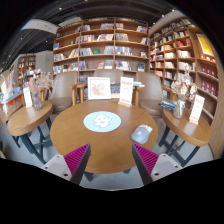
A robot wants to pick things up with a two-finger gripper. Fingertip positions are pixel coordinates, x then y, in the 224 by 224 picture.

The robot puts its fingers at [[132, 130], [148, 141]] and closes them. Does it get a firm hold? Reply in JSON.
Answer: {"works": true}

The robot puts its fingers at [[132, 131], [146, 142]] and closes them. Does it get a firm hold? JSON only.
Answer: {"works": true}

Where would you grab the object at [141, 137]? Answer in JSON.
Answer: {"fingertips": [[133, 131], [151, 135]]}

